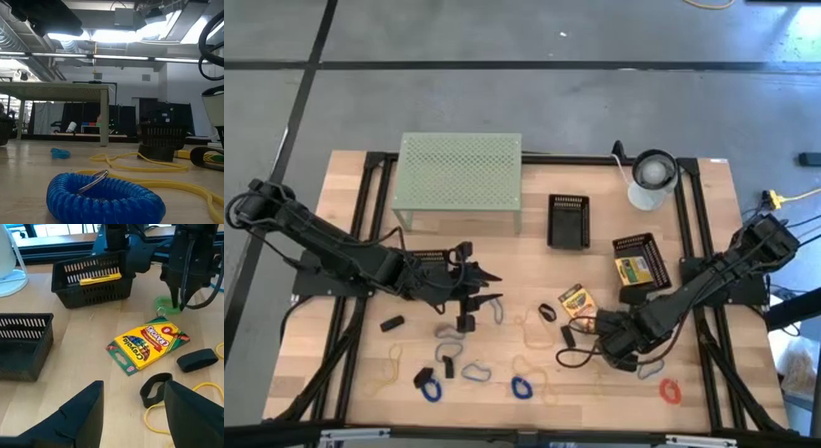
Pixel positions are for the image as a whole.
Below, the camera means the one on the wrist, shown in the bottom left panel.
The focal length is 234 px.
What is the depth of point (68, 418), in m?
0.068
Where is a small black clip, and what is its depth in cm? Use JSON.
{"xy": [196, 359], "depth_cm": 32.5}
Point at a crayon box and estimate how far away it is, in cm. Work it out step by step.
Pixel: (148, 345)
Endpoints: (115, 361), (175, 325)
Span in the image = sqrt((175 - 115)**2 + (361 - 325)**2) = 70 px
Real span ~ 11.6 cm
Distance from the camera = focal length * real span / span in the image = 234 * 11.6 / 70 = 38.8 cm
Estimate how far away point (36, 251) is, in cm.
64.1
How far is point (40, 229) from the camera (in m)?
2.366
